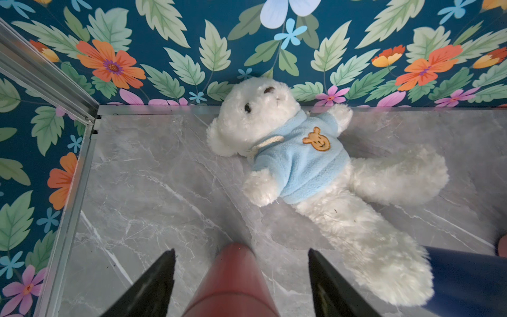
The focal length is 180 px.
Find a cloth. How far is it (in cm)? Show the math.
Position in the image: (305, 161)
Opposite edges: (280, 127), (326, 186)
Apparent size = sqrt((326 - 280)^2 + (186 - 127)^2) = 75 px
Physical size: about 8.5 cm
Distance = focal length * physical size / apparent size = 180 * 8.5 / 75 = 20.4 cm
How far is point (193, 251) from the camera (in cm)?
26.6
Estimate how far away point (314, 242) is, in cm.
27.2
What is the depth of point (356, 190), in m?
0.234
